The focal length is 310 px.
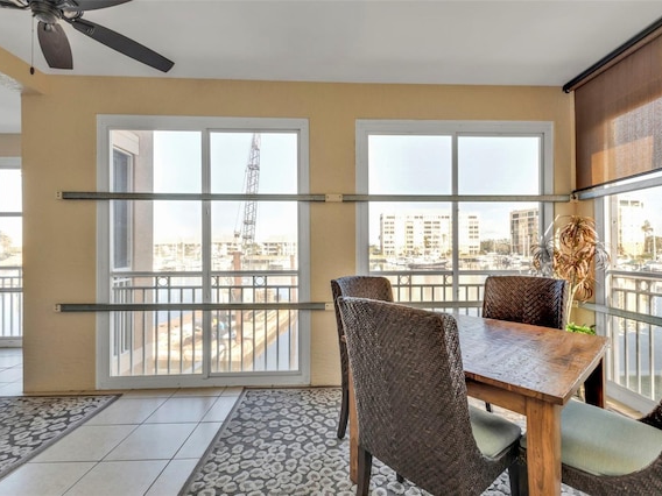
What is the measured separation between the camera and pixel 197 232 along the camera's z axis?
2.95 m

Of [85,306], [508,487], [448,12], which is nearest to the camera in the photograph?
[508,487]

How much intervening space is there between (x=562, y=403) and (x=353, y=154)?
2406mm

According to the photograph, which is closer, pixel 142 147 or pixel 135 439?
pixel 135 439

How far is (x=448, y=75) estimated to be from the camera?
273 centimetres

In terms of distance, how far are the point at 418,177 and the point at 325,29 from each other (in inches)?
56.4

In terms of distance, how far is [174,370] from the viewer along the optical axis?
3.00 meters

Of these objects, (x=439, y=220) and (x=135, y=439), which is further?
(x=439, y=220)

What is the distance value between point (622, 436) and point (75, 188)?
13.1 feet

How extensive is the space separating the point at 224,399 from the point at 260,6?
2897 mm

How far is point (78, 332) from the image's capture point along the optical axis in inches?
113

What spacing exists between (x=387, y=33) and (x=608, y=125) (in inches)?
77.3

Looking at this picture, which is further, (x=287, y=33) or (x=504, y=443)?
(x=287, y=33)

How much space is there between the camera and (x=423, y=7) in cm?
196

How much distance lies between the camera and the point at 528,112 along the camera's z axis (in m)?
2.89

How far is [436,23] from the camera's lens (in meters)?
2.10

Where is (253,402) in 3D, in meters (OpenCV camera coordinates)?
(-0.63, 1.27, 2.61)

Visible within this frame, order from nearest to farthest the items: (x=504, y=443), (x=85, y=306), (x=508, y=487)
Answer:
1. (x=504, y=443)
2. (x=508, y=487)
3. (x=85, y=306)

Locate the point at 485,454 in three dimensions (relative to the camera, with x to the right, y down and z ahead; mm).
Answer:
(572, 765, 1138)

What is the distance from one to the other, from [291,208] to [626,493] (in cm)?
263

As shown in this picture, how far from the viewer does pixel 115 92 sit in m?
2.89

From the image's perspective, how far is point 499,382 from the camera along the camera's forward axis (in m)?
1.09

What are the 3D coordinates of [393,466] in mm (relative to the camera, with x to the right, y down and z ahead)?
(243, 844, 1204)
